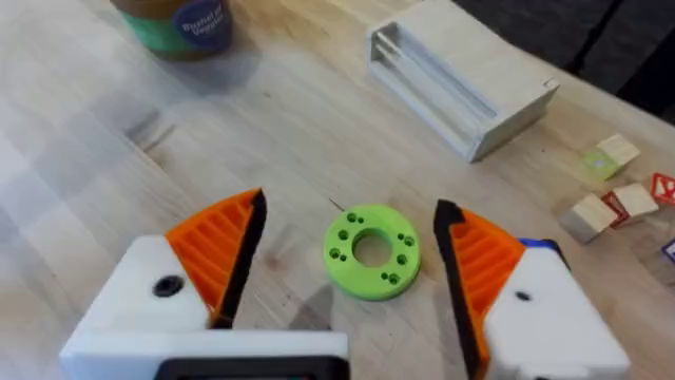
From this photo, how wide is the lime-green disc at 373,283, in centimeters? 8.5 centimeters
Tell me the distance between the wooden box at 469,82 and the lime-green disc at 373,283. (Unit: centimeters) 22.4 centimeters
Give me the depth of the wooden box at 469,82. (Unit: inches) 15.5 inches
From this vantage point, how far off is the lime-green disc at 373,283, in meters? 0.334 meters
